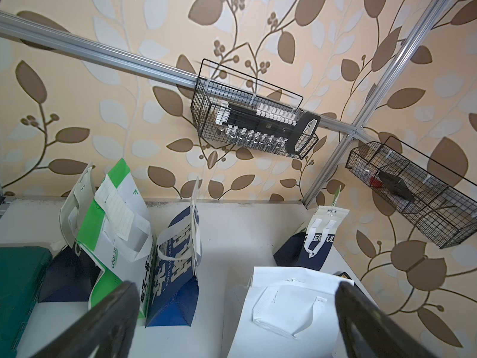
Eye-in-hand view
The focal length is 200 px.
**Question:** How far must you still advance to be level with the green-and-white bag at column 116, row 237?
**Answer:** 0.222 m

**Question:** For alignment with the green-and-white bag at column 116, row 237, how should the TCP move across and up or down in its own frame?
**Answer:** 0.222 m left; 0.171 m down

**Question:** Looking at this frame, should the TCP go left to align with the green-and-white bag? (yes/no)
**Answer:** Yes

